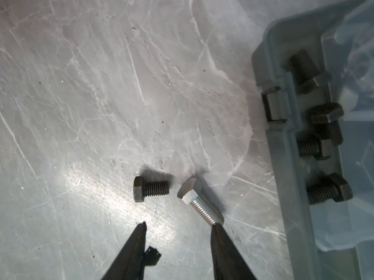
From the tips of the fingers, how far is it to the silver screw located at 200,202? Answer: About 7.2 cm straight-line.
